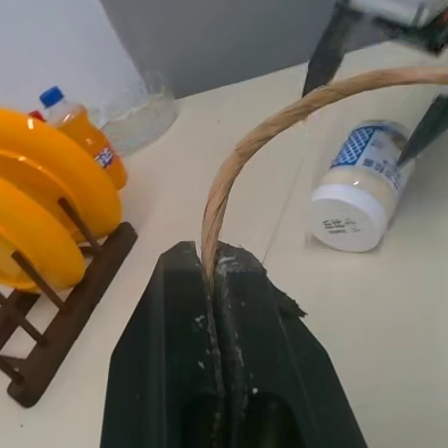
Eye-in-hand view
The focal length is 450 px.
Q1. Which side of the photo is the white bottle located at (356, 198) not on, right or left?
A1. Left.

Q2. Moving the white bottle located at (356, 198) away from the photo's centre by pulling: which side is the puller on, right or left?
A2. Right.

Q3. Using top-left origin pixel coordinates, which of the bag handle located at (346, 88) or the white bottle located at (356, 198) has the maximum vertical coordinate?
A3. The white bottle.

